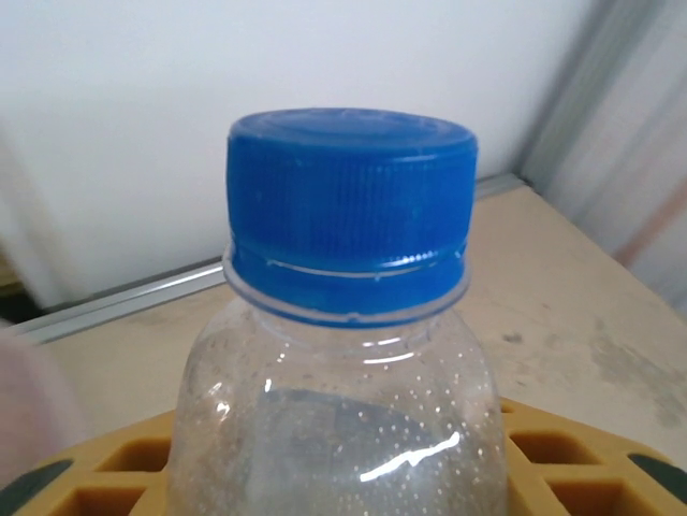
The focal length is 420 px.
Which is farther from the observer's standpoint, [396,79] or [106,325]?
[396,79]

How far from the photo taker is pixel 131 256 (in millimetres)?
640

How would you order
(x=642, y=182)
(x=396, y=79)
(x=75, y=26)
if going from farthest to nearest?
(x=642, y=182)
(x=396, y=79)
(x=75, y=26)

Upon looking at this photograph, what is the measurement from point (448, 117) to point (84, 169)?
597 mm

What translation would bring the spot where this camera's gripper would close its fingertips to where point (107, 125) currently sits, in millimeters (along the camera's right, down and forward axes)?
(-272, -186, 392)

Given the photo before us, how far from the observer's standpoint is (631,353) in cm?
64.4

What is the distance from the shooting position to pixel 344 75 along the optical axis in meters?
0.595

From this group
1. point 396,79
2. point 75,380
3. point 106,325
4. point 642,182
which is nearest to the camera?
point 75,380

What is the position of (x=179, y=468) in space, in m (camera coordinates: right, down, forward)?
(-0.024, 0.032, 0.062)

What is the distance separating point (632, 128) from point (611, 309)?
33.5cm

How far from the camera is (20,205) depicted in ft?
1.651

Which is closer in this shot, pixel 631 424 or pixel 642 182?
pixel 631 424

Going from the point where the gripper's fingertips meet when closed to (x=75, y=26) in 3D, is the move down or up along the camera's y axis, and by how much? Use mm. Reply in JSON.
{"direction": "up", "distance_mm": 258}

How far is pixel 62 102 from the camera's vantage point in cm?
44.7

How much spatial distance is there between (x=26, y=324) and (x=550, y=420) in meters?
0.660

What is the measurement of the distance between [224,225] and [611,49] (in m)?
0.750

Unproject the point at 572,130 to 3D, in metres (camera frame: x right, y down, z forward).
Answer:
(0.475, -0.253, 0.844)

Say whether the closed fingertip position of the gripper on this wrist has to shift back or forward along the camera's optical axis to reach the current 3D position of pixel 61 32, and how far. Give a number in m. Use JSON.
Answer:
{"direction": "forward", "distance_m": 0.310}

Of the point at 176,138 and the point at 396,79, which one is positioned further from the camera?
the point at 396,79

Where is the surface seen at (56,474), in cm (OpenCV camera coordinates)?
(-4.2, 3.2, 6.1)

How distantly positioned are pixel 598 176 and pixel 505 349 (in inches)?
18.08

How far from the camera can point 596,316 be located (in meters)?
0.684

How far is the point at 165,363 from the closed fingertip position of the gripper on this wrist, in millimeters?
507

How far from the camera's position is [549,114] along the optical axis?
87.7cm

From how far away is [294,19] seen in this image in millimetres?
504

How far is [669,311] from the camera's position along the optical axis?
2.346 feet

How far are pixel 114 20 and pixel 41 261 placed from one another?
342 millimetres
